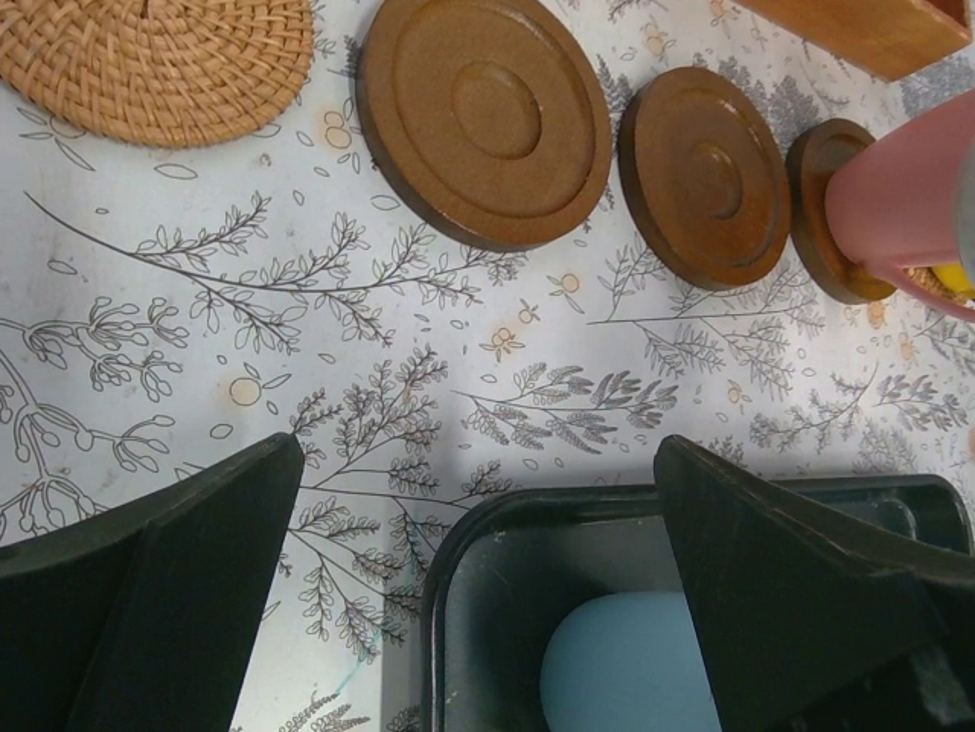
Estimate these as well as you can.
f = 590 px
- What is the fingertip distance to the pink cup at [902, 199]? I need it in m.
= 0.274
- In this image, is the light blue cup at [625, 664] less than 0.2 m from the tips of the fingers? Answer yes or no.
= Yes
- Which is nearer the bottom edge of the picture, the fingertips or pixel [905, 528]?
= Pixel [905, 528]
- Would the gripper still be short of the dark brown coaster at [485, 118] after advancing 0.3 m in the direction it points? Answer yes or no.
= No
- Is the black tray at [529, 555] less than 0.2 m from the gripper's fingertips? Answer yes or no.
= Yes
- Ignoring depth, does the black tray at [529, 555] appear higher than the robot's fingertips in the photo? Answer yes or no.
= No
